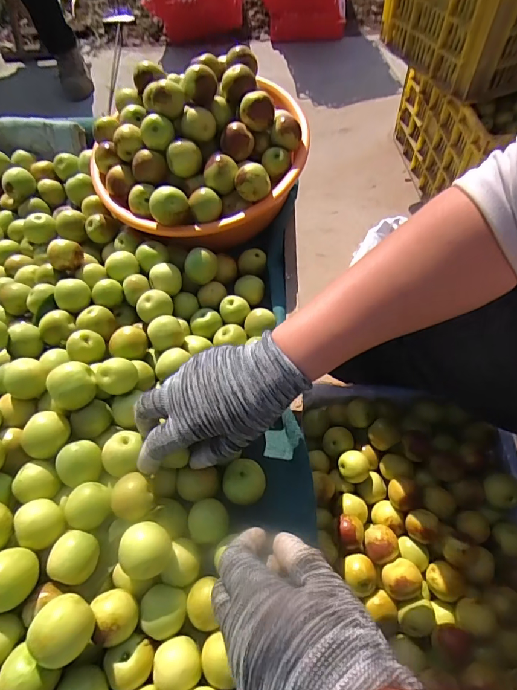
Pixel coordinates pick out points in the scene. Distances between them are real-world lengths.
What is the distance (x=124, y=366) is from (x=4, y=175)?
0.375 meters

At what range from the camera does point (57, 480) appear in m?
0.335

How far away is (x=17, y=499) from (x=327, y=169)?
1.219 meters

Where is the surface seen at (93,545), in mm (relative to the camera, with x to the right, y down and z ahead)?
(-124, 151, 304)

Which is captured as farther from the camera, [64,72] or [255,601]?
[64,72]

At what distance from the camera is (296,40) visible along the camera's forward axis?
1767 millimetres

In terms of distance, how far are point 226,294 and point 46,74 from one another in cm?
186.2

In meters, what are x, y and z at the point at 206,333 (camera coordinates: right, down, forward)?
(-0.056, -0.012, 0.438)

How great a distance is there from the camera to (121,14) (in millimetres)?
1901

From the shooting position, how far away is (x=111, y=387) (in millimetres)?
352

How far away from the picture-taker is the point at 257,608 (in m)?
0.213

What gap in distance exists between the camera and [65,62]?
60.39 inches

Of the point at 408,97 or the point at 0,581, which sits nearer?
the point at 0,581

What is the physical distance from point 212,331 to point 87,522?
214mm

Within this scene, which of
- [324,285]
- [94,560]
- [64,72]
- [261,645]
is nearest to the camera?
[261,645]

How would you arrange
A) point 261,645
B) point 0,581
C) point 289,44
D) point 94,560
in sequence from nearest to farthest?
point 261,645 → point 0,581 → point 94,560 → point 289,44

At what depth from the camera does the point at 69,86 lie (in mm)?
1511

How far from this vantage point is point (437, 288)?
0.297 meters

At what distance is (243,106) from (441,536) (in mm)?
518

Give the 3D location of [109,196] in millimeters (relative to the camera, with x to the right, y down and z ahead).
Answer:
(-176, -175, 477)

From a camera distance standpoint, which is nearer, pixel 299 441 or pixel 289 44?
pixel 299 441

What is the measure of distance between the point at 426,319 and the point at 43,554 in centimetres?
34.3

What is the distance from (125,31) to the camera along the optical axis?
187.0cm
